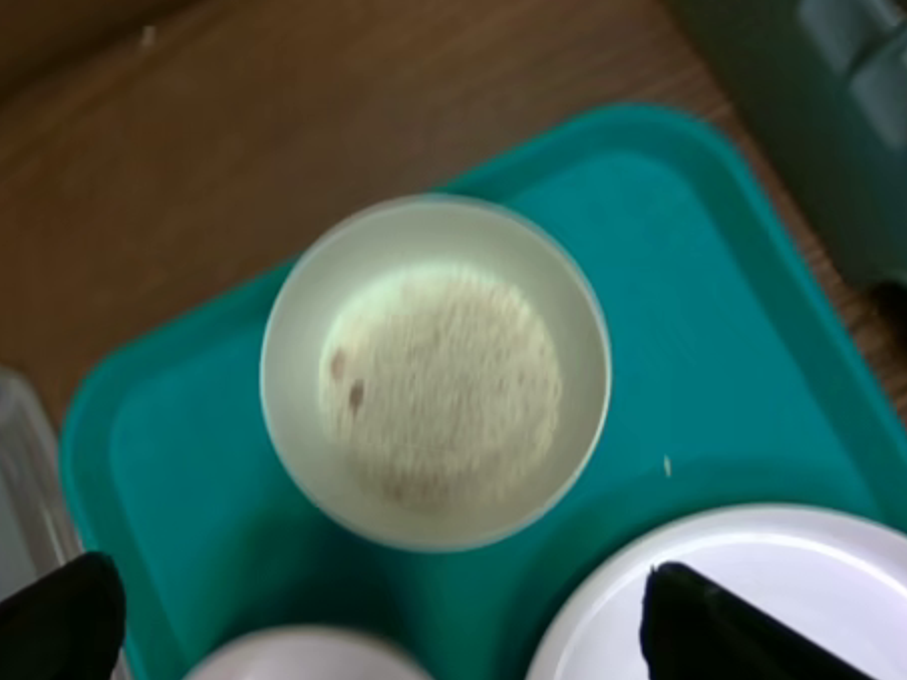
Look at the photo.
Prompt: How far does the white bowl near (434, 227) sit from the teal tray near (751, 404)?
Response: 5.6 inches

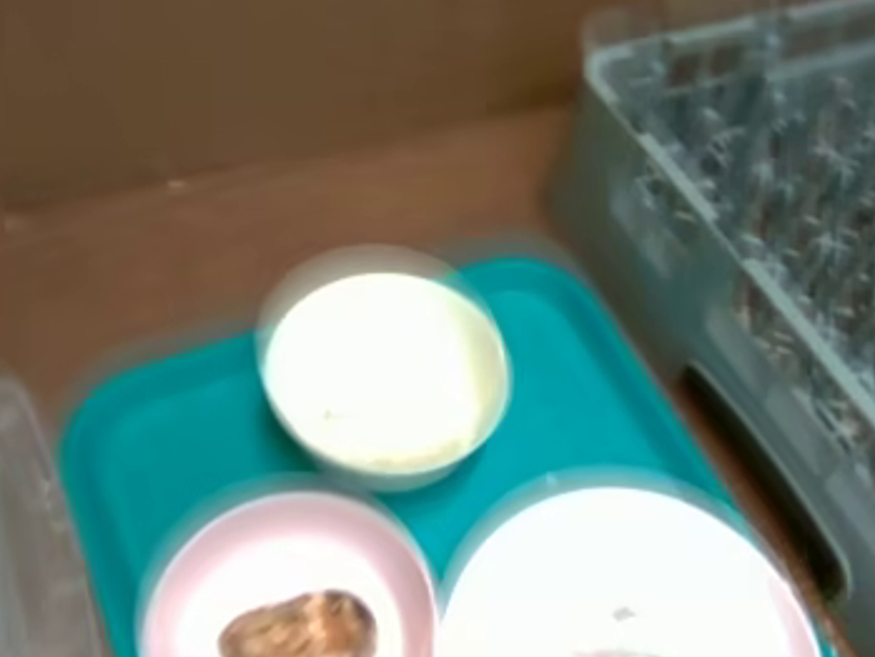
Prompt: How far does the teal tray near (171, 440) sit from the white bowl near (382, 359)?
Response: 4.5 inches

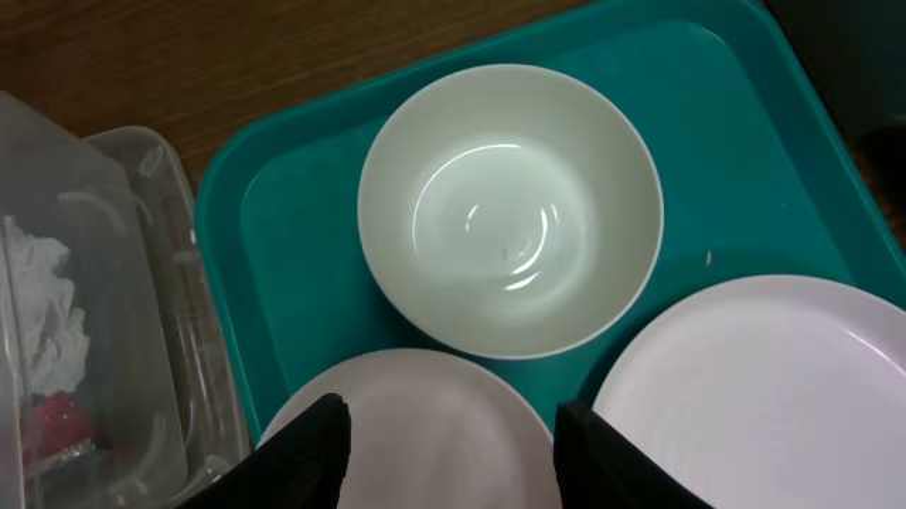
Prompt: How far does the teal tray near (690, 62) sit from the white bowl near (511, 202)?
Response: 4.9 inches

